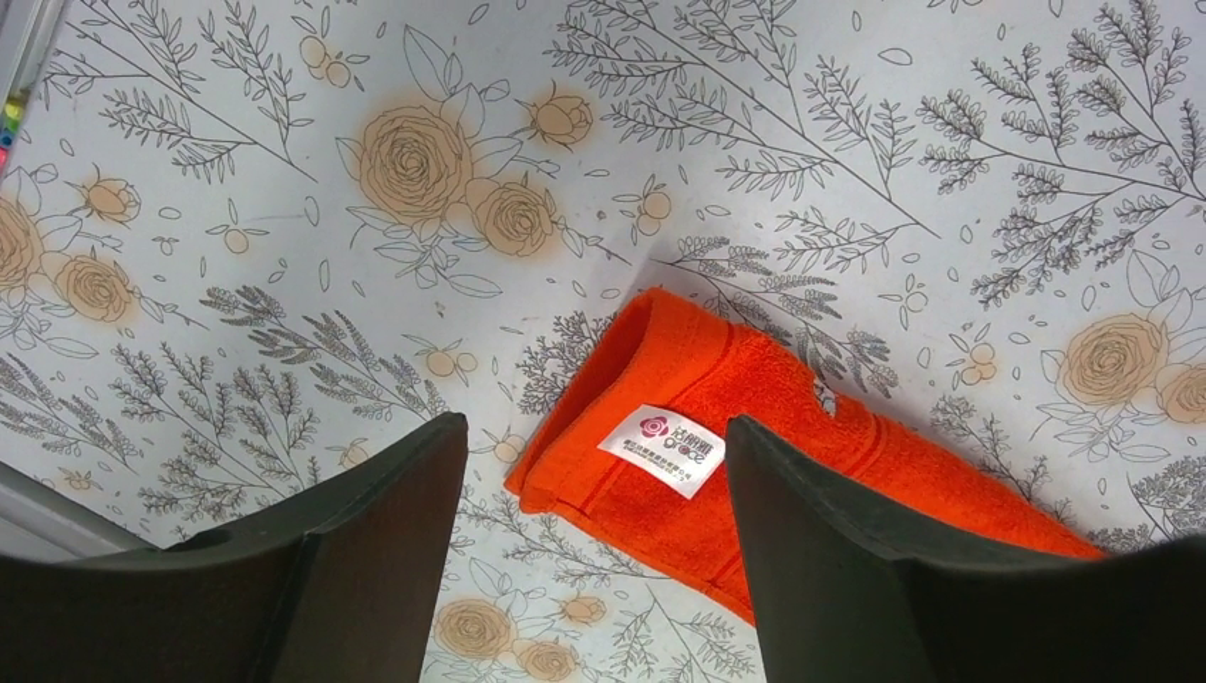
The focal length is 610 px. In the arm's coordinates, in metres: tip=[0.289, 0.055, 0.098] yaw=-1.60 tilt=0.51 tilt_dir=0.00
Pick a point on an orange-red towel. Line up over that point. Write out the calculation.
Orange-red towel: at (689, 363)
Going straight down, the gripper lands at: (602, 310)
Error right in the picture ≈ 0.031 m
Error up in the picture ≈ -0.014 m
Picture right, in the arm's axes = (cos(yaw), sin(yaw)) = (cos(-1.60), sin(-1.60)) = (-0.029, -1.000)
Picture up, in the arm's axes = (-sin(yaw), cos(yaw)) = (1.000, -0.029)
Move = error right * picture right + error up * picture up = 0.031 * (-0.029, -1.000) + (-0.014) * (1.000, -0.029) = (-0.015, -0.031) m
Goal = tip + move = (0.289, 0.055) + (-0.015, -0.031) = (0.274, 0.024) m
Distance to move = sqrt((-0.015)^2 + (-0.031)^2) = 0.034 m
Lined up already (within 0.02 m)? 0.034 >= 0.02, so no
